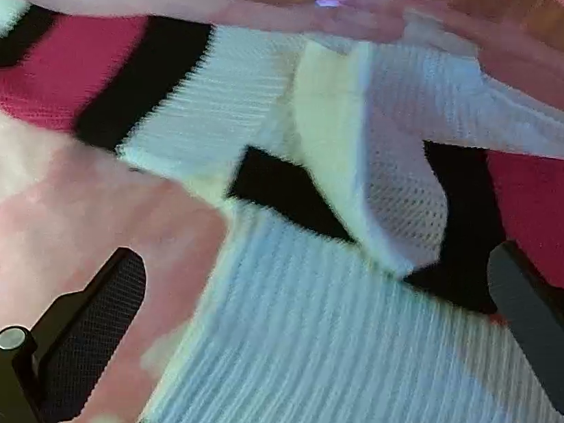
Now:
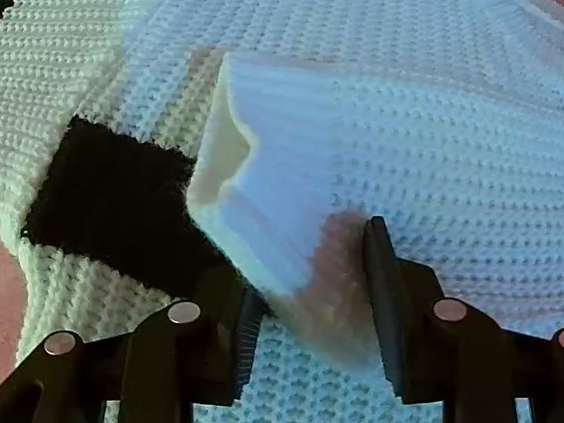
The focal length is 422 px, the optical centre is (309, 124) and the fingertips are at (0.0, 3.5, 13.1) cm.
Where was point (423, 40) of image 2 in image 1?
[430, 116]
